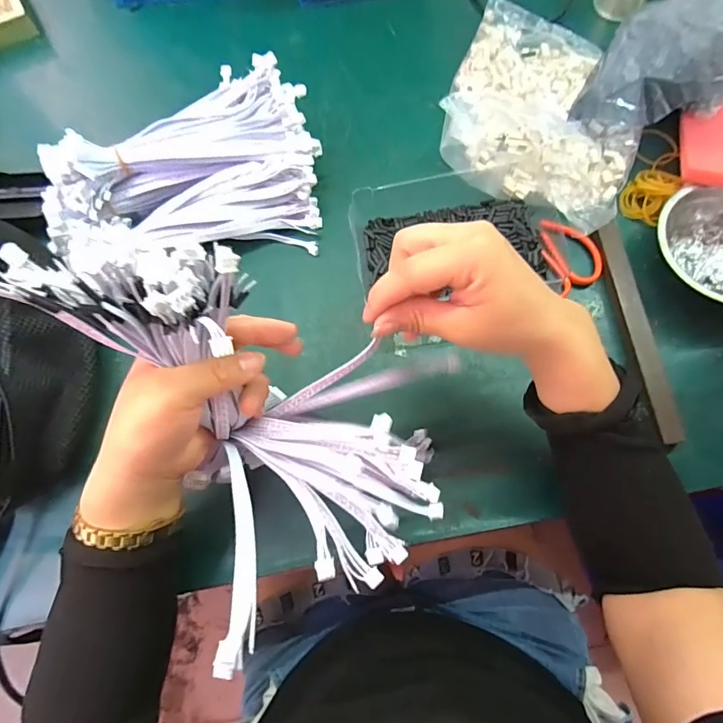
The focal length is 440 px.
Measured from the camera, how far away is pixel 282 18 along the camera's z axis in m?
0.55

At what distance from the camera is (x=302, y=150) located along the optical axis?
420 millimetres

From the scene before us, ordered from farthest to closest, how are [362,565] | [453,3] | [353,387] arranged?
[453,3]
[353,387]
[362,565]

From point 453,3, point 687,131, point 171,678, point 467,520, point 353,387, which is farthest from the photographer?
point 171,678

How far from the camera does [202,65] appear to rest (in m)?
0.52

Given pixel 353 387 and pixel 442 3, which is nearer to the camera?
pixel 353 387

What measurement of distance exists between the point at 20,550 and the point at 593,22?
81.1 centimetres

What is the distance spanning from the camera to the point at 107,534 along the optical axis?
27.4 cm

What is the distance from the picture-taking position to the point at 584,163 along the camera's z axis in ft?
1.43

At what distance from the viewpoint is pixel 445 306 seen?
0.25m

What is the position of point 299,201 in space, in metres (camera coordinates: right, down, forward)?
(-0.057, -0.154, 0.436)

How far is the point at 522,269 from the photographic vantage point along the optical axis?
0.24m

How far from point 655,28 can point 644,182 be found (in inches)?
5.96

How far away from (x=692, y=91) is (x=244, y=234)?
42.6 cm

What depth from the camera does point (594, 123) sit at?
0.44 meters

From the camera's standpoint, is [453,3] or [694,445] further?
[453,3]

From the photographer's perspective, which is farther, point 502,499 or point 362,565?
point 502,499

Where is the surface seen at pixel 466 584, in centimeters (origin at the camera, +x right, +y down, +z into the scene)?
(11.7, 24.5, 46.5)

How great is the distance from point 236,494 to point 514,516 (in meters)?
0.22

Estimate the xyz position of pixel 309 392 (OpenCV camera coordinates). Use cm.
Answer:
(-3.3, 2.1, 29.8)

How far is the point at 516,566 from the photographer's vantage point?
0.46 metres

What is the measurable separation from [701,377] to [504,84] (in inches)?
14.17

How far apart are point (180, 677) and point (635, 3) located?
4.922ft
